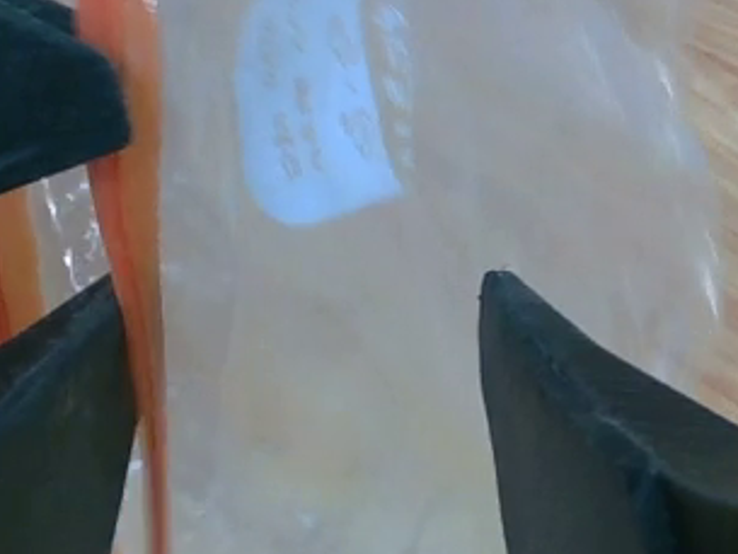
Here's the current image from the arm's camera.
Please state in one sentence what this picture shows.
The picture is a close-up of dark gripper fingers around a clear plastic bag that has a pale label and an orange strip along its left side.
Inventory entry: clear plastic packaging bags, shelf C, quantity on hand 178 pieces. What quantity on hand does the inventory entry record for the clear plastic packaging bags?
178 pieces
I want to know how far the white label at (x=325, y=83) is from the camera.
34.0 centimetres
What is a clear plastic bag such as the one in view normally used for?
Holding or packaging items
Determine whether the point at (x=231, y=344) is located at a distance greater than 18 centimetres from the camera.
yes
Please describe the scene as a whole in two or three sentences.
Dark gripper fingers enter from the left and right edges of a slightly blurry close-up view. Between them is translucent plastic packaging with a pale printed label near the top and an orange strip on the left. A light brown surface resembling wood is visible along the right edge.
